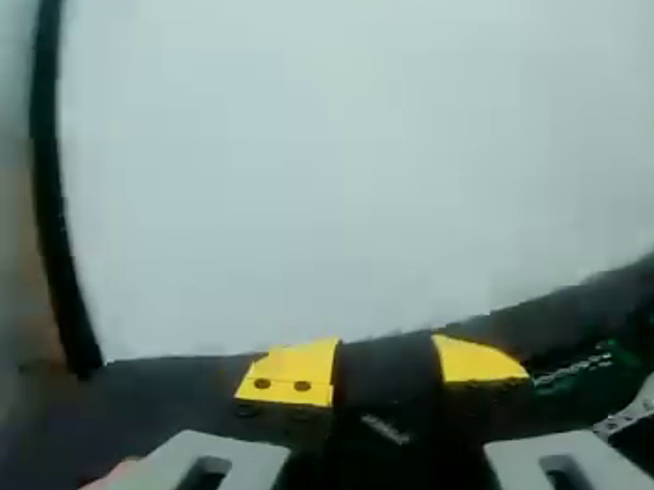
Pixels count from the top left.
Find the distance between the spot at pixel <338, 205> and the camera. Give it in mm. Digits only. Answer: 587
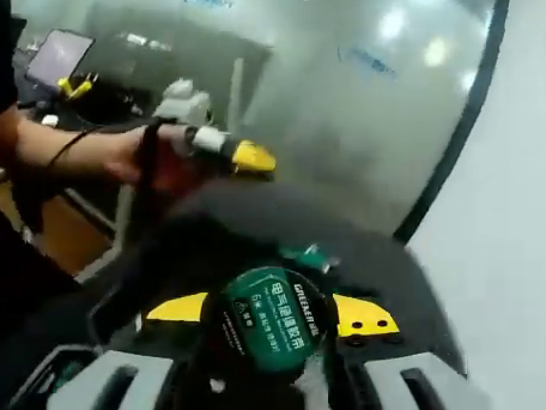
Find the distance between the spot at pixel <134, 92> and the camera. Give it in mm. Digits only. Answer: 806
